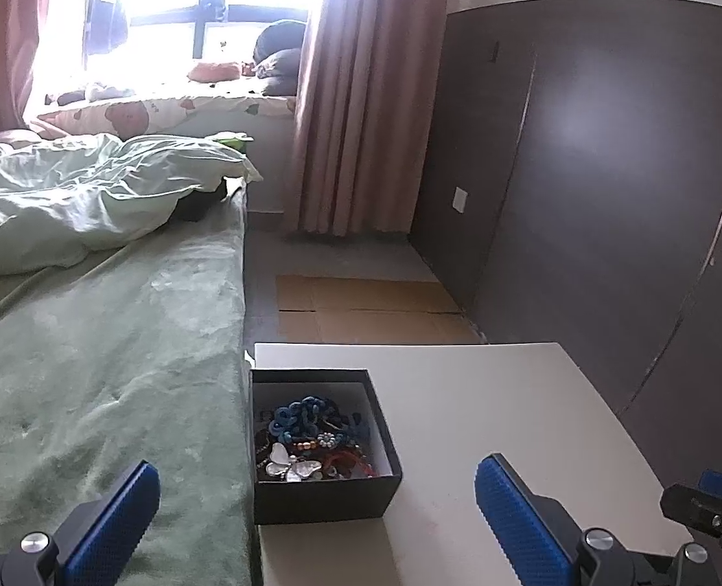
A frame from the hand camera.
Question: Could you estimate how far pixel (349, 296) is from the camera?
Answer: ~57.8 in

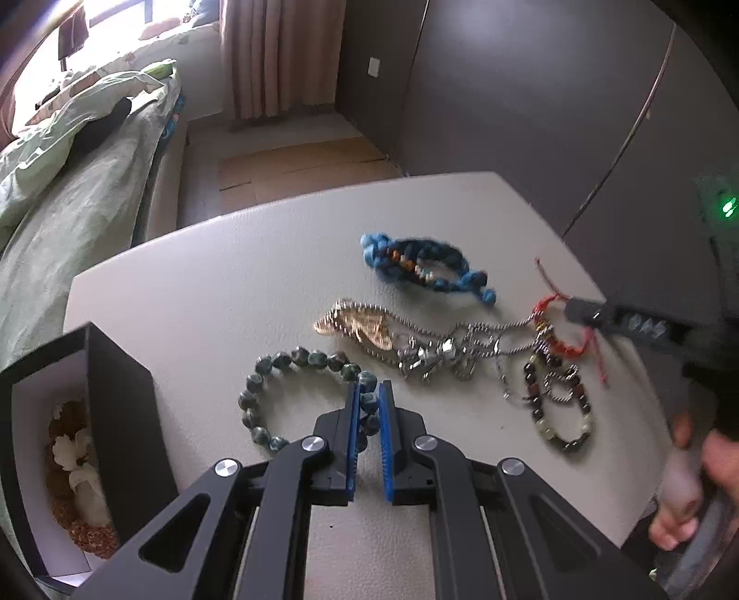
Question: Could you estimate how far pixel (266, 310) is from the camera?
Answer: ~6.1 in

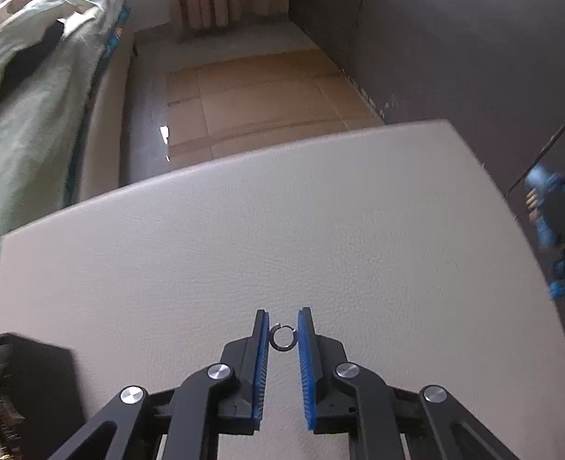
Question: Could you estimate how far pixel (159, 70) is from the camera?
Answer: ~41.1 in

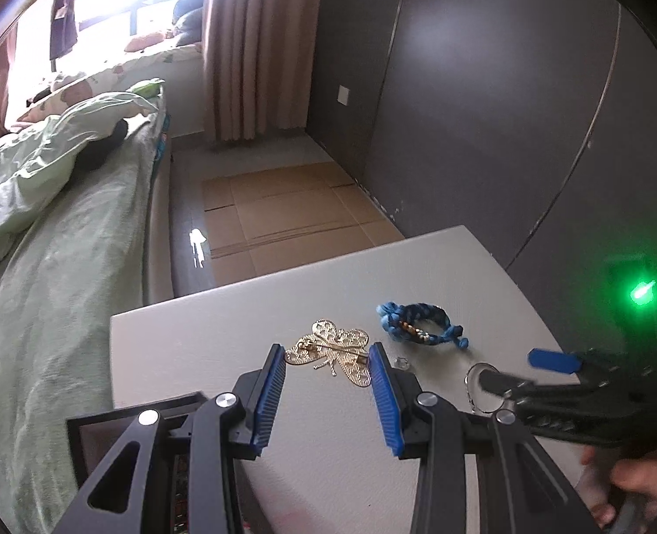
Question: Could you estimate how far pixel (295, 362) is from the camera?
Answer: ~7.7 in

